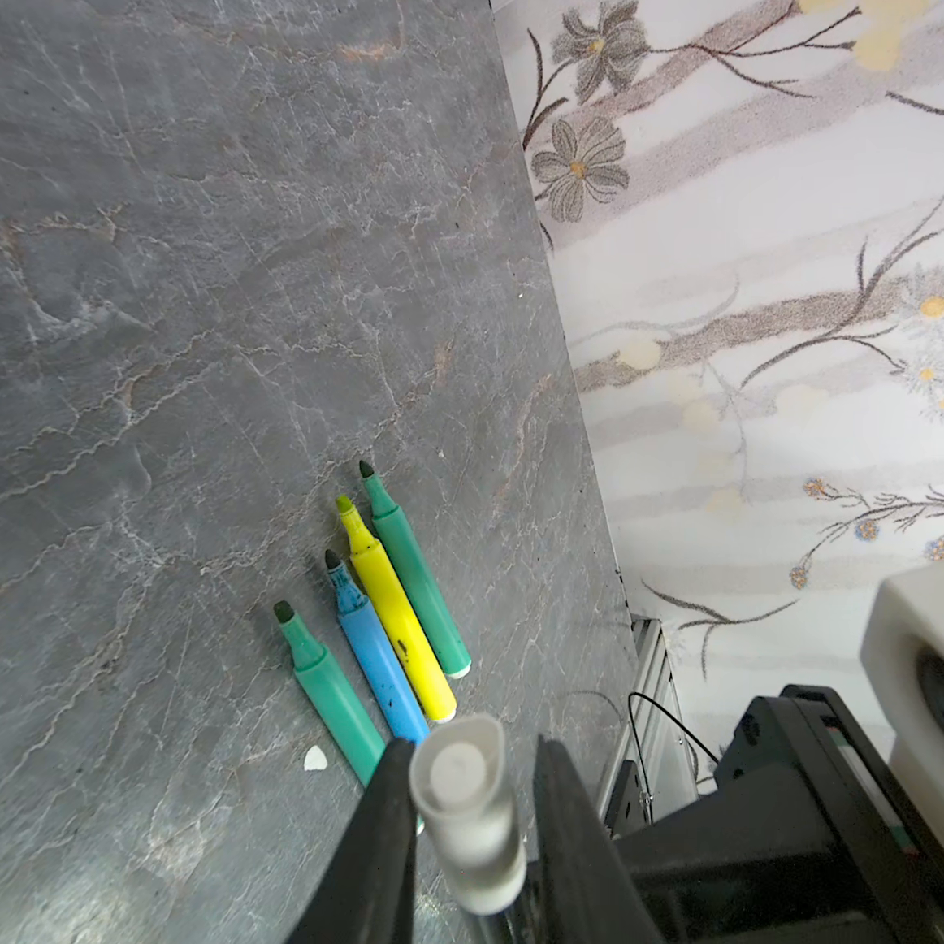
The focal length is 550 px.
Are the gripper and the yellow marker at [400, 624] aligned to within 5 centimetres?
No
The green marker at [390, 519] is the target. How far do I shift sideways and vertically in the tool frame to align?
4.0 centimetres to the left; 5.6 centimetres down
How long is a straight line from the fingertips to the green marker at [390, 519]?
Roughly 17.3 centimetres
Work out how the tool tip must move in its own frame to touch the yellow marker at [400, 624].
3.5 centimetres to the left; 9.4 centimetres down; 13.3 centimetres forward
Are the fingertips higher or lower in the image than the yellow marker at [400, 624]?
Lower
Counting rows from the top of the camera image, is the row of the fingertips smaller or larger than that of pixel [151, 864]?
Smaller
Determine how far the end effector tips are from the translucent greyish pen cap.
Roughly 1.5 centimetres
